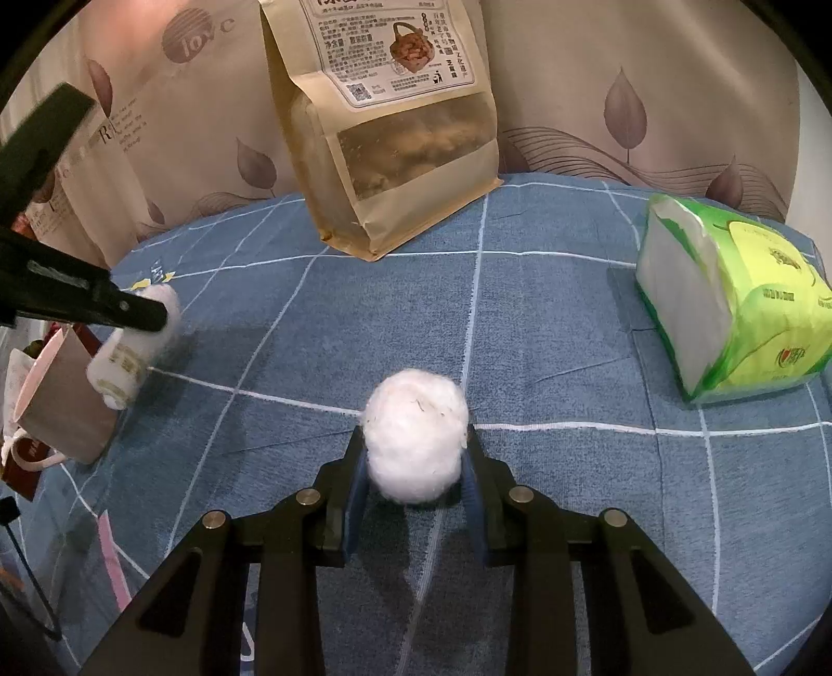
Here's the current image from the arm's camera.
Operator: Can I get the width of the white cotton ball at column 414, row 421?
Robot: 3.3 cm.
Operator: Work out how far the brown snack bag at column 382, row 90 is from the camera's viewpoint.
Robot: 15.9 cm.
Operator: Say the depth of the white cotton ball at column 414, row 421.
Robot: 9.7 cm.
